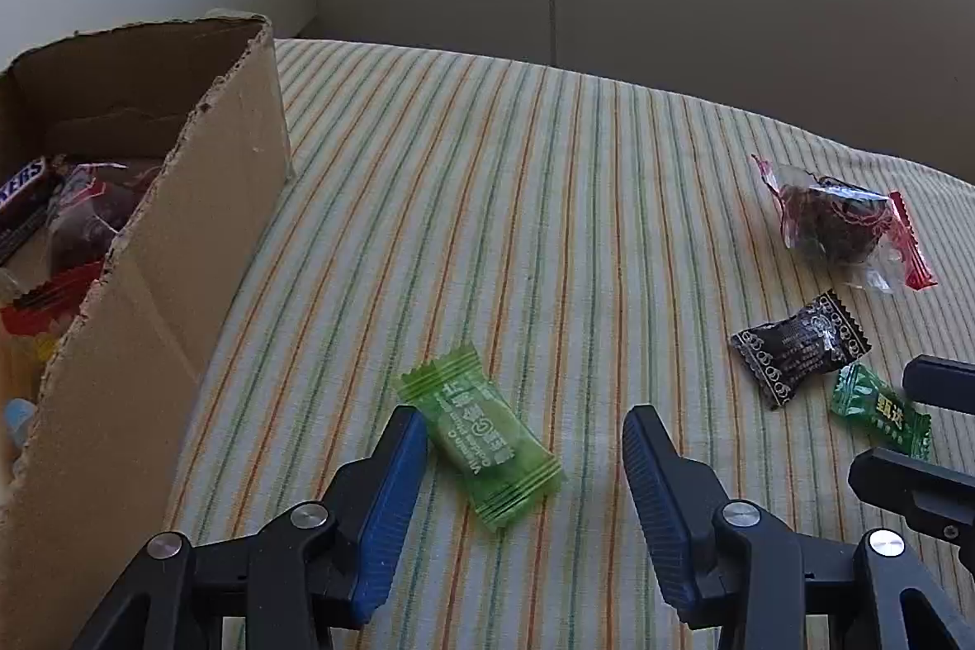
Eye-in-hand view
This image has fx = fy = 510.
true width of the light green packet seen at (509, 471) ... 0.020 meters
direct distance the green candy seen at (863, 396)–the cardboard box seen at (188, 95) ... 0.269 meters
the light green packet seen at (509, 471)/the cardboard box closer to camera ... The light green packet
